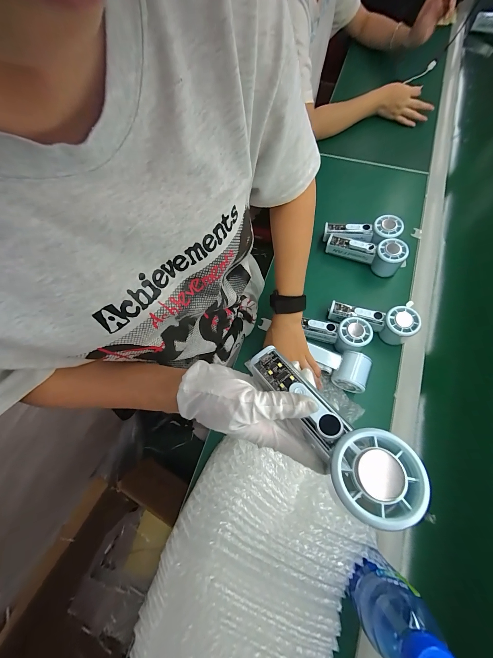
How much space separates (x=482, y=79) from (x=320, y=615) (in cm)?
148.7

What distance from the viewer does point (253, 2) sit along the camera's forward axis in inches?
6.70

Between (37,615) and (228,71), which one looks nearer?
(228,71)

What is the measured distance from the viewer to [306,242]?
41.0 cm

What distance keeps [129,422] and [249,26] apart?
113.2cm

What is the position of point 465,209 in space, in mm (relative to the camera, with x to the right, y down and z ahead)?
(949, -520, 1175)

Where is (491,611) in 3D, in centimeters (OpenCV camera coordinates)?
(38.6, 44.3, 42.8)

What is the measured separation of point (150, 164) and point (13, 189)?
8.0 cm

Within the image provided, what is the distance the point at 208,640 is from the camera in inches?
11.69

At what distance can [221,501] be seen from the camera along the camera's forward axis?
36.8 cm

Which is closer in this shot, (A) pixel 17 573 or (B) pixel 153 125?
(B) pixel 153 125

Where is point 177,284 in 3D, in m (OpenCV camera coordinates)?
(-0.058, -0.037, 0.225)

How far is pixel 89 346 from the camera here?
202 mm

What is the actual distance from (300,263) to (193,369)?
0.258 metres

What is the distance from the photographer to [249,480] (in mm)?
380

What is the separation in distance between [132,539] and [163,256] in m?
1.099

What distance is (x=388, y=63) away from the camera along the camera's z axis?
848 mm

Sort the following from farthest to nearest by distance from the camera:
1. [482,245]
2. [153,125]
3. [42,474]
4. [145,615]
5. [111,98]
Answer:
[482,245] → [42,474] → [145,615] → [153,125] → [111,98]

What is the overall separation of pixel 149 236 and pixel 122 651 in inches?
51.37

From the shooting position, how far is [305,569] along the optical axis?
333 mm

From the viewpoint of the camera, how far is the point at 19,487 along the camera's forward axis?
2.364ft

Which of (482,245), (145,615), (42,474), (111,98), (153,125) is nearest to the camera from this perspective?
(111,98)

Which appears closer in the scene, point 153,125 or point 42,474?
point 153,125
